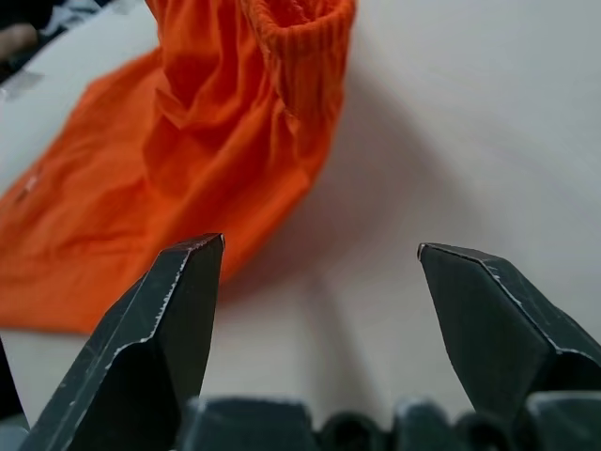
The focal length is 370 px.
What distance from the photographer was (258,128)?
171 millimetres

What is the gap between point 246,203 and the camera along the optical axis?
0.16 metres

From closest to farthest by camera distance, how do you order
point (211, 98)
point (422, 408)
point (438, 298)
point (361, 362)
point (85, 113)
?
point (422, 408) < point (438, 298) < point (361, 362) < point (211, 98) < point (85, 113)

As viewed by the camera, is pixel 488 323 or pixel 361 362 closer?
pixel 488 323

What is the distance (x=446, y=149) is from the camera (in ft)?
0.56

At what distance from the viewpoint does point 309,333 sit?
143 mm

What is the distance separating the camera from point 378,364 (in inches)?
4.95

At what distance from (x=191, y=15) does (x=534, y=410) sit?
23.5cm

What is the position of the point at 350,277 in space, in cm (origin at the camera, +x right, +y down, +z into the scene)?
(2.2, 2.1, 15.0)

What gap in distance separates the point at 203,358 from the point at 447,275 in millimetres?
59

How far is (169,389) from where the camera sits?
0.06 metres

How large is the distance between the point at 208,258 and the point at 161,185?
0.14 metres

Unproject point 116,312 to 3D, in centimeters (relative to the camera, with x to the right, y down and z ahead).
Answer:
(-3.0, 1.5, 6.2)

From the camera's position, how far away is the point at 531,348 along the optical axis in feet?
0.20

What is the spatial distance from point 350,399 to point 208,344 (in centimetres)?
6.6

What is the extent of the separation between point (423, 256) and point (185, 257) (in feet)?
0.21

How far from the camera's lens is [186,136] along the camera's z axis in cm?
22.1

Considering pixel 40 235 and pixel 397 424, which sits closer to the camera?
pixel 397 424

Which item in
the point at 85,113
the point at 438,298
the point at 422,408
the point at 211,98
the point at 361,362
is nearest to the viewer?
the point at 422,408

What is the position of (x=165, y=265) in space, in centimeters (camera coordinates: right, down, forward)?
(-2.5, 0.8, 7.1)

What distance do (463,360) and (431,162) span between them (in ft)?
0.36

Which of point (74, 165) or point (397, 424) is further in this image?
point (74, 165)

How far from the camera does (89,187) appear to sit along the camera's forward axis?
25.1cm
